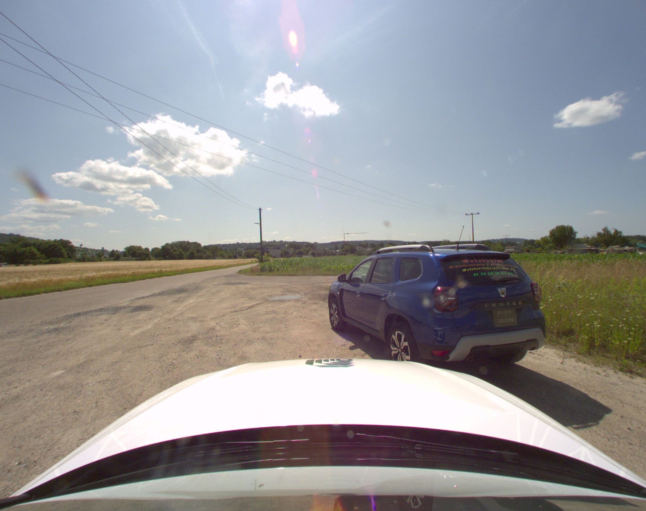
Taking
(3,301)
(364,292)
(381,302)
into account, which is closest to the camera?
(381,302)

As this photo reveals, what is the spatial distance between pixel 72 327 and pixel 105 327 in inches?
30.6

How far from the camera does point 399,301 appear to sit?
12.1ft

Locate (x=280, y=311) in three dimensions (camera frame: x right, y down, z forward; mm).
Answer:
(-1203, 1553, 8131)

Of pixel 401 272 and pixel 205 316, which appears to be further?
pixel 205 316

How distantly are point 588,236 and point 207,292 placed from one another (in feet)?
265

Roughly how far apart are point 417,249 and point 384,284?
2.66 ft

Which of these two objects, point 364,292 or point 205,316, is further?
point 205,316

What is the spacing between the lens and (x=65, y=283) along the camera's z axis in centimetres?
1496

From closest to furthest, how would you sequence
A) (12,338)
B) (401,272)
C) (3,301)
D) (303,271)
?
(401,272), (12,338), (3,301), (303,271)

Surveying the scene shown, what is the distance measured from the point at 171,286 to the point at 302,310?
10825mm

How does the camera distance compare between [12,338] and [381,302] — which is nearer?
[381,302]

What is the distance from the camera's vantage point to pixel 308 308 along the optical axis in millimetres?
8524

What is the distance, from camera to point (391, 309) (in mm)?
3918

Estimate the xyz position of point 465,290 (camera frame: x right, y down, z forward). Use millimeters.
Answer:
(1581, 383, 3197)

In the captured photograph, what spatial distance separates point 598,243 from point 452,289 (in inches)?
3265

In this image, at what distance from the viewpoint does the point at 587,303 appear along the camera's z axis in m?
5.36

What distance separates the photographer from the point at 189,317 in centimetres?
764

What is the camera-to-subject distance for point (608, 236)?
6038cm

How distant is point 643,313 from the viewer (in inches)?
194

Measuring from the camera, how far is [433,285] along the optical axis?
3.23 metres

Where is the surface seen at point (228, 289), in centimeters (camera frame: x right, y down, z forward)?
(-450, 158, 1379)

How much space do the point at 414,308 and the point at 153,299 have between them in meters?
10.2
